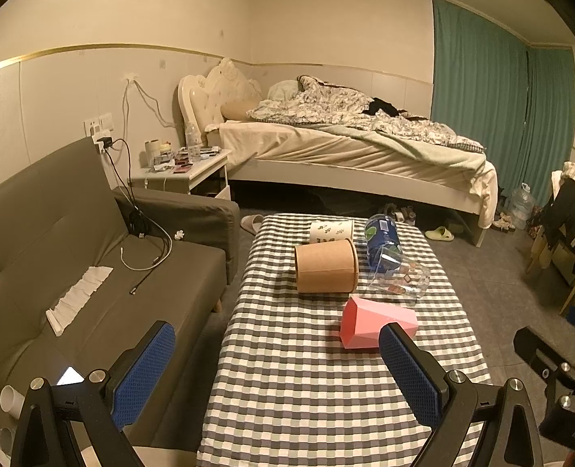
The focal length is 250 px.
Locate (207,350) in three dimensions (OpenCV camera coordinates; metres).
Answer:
(-0.290, 0.426, 0.802)

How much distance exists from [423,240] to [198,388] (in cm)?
80.7

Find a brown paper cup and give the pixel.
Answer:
(326,265)

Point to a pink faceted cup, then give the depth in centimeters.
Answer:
(370, 324), 27.5 centimeters

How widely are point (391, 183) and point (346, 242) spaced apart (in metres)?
1.172

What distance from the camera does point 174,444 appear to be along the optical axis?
18.86 inches

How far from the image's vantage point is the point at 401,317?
0.936ft

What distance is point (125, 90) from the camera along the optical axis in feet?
2.844

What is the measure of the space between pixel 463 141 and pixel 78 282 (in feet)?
6.695

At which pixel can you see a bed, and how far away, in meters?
[346, 146], 1.343 meters

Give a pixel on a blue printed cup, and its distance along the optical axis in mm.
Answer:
(382,235), 425 mm

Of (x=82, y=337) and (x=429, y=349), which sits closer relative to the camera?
(x=429, y=349)

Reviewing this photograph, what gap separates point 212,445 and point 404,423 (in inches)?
8.68

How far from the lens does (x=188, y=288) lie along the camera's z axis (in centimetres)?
67.0

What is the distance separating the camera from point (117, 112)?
2.824 ft

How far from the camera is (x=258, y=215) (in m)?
1.560

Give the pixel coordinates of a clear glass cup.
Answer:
(401, 278)

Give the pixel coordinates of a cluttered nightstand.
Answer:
(189, 167)

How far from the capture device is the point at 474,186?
4.024 ft

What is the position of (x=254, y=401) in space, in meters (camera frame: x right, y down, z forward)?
(-0.036, 0.191, 0.234)

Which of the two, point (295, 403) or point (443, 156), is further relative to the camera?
point (443, 156)

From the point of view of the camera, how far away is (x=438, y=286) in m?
0.400

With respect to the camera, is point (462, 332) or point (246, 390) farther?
point (462, 332)
